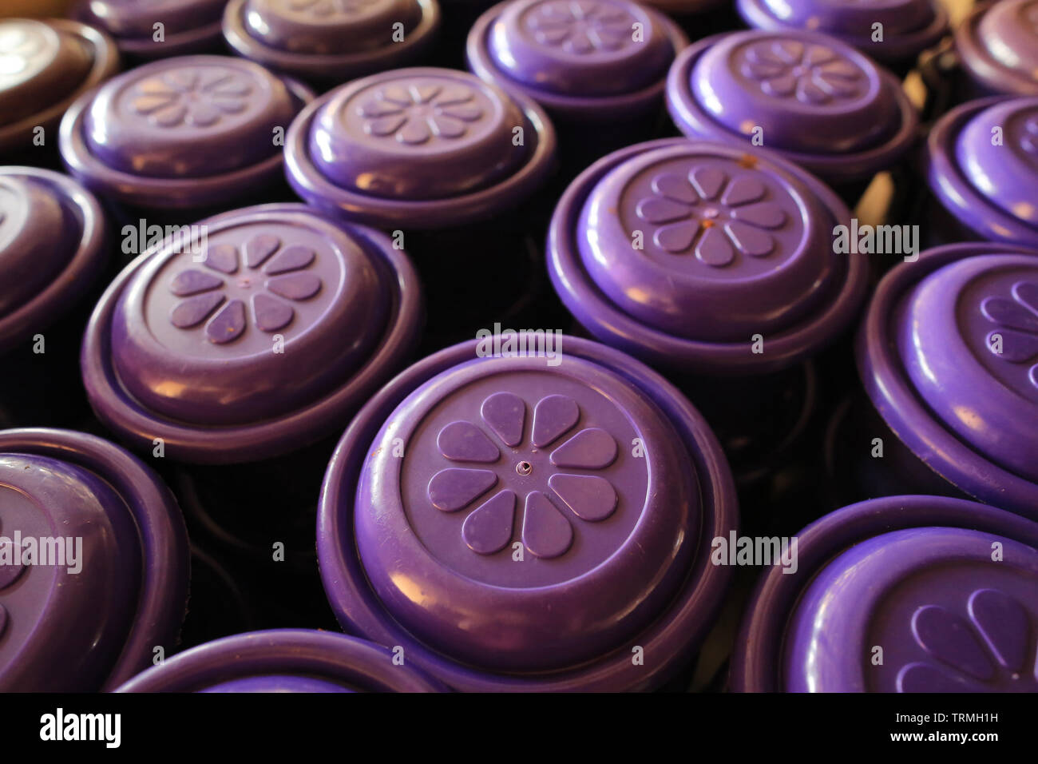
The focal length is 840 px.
- Quick one: is the purple food container lid at pixel x=529, y=521 under 9 inches wide?
- Yes.
- Depth of the purple food container lid at pixel x=529, y=521 from the viewer?
- Around 8.0 inches.
